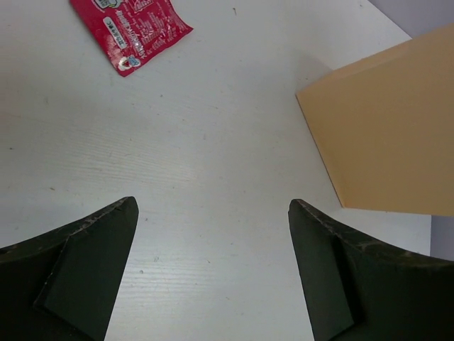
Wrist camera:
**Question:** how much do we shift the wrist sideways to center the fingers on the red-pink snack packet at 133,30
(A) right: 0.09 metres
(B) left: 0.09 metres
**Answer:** (B) left: 0.09 metres

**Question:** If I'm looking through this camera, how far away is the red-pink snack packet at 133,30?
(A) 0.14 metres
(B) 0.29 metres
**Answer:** (B) 0.29 metres

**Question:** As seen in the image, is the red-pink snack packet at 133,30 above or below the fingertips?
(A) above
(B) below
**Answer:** (A) above

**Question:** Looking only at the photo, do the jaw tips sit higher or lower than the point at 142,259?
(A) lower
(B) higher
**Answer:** (B) higher

